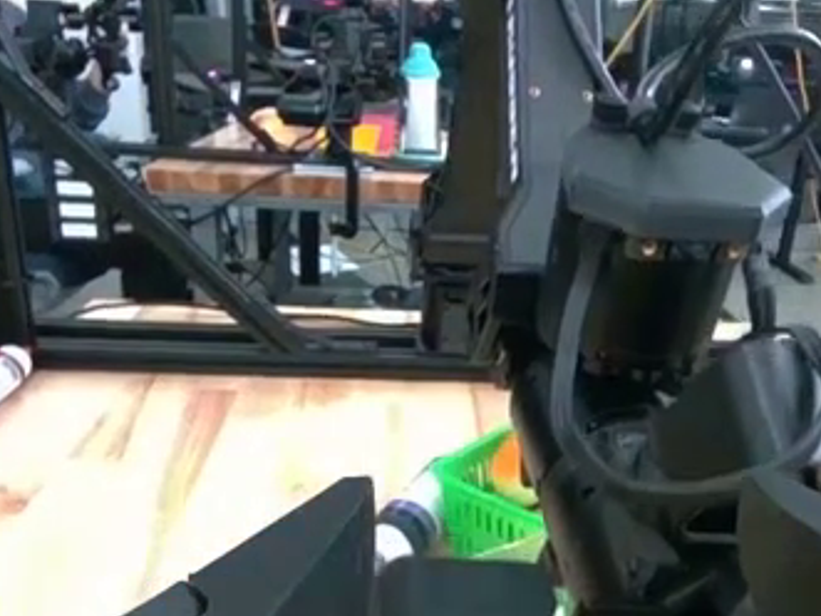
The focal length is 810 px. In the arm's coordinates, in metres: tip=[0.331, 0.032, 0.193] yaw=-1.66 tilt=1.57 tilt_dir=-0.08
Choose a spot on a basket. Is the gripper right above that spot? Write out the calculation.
Basket: pixel (494, 532)
Spot straight below the gripper: below the image
Offset right in the image ≈ -0.010 m
Offset up in the image ≈ 0.282 m
Image right, in the arm's axes = (cos(yaw), sin(yaw)) = (cos(-1.66), sin(-1.66)) = (-0.089, -0.996)
Image up, in the arm's axes = (-sin(yaw), cos(yaw)) = (0.996, -0.089)
Move = offset right × image right + offset up × image up = -0.010 × (-0.089, -0.996) + 0.282 × (0.996, -0.089) = (0.282, -0.015) m
New position = tip + move = (0.331, 0.032) + (0.282, -0.015) = (0.613, 0.017) m
Length of the move = √(0.282² + (-0.015)²) = 0.282 m
Lined up (within 0.02 m)? 0.282 ≥ 0.02, so no
